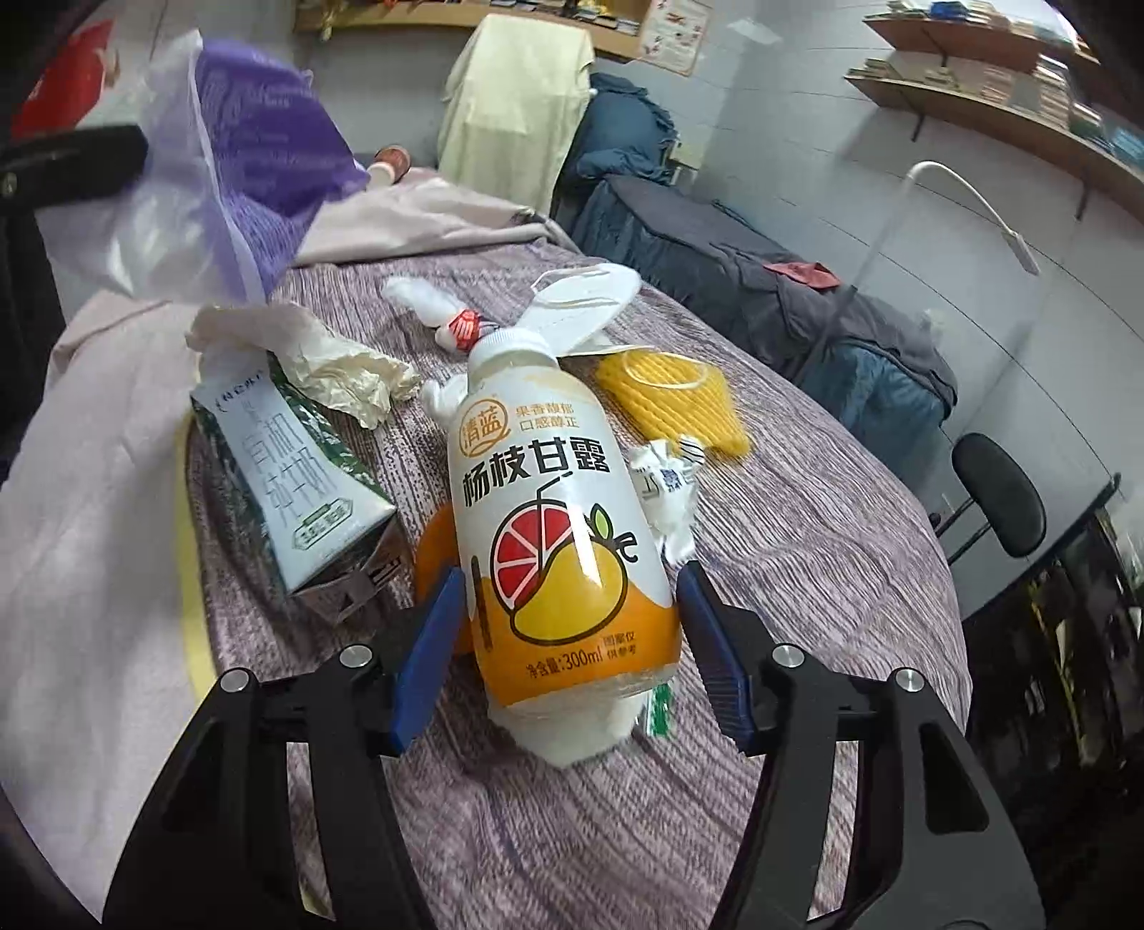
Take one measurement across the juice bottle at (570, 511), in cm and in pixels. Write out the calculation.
Real size: about 5.2 cm
Opposite edges: (456, 534), (637, 498)
Apparent size = sqrt((637 - 456)^2 + (534 - 498)^2) = 185 px
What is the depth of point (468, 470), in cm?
12.7
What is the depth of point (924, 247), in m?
0.895
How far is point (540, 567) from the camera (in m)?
0.104
